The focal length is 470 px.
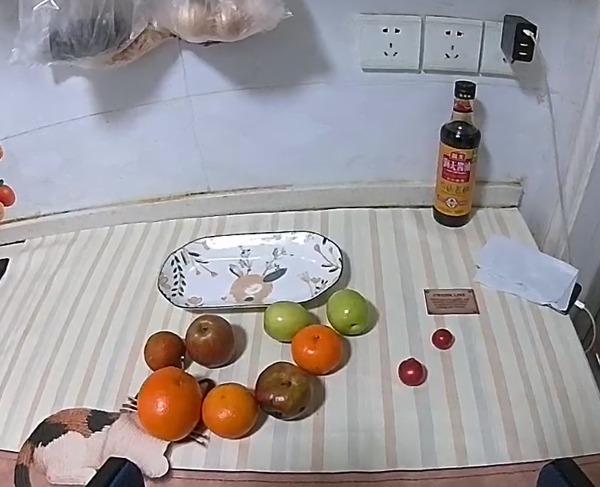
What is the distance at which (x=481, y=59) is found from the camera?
2.111ft

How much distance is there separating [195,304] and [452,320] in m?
0.361

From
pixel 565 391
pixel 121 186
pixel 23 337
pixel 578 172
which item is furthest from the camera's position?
pixel 121 186

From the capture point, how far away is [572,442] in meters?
0.450

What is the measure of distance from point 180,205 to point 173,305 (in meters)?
0.224

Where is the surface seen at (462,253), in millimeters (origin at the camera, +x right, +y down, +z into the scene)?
(253, 12, 715)

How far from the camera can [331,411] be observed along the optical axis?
524 millimetres

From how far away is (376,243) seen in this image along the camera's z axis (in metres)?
0.748

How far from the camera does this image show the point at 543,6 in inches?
22.54

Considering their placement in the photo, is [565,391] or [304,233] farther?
[304,233]

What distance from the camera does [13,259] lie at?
2.748 feet

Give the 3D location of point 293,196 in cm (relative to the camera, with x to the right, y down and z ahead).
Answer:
(-1.1, -8.2, 82.0)

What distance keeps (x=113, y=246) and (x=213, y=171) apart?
0.744ft

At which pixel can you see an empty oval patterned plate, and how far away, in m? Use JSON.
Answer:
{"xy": [252, 272], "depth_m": 0.714}

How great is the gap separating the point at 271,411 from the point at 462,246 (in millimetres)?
411

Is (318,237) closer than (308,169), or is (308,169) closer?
(318,237)

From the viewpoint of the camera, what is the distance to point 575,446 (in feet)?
1.462

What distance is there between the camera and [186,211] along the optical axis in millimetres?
845
